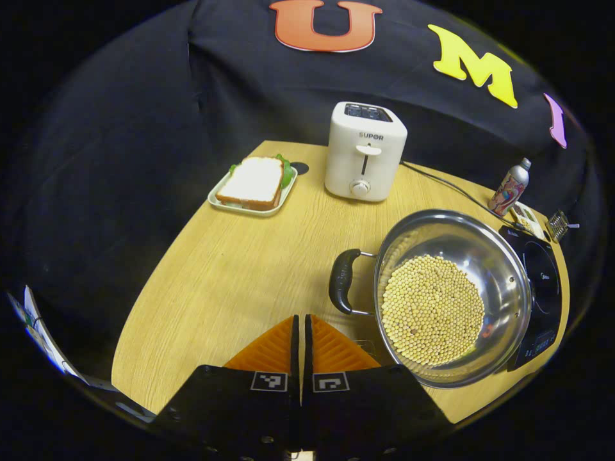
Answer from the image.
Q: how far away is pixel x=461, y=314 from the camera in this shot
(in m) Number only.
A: 0.20
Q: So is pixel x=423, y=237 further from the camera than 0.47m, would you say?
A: no
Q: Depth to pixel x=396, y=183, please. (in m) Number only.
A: 0.40
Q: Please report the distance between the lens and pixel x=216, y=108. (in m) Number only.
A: 0.52
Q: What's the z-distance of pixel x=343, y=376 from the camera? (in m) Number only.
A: 0.06
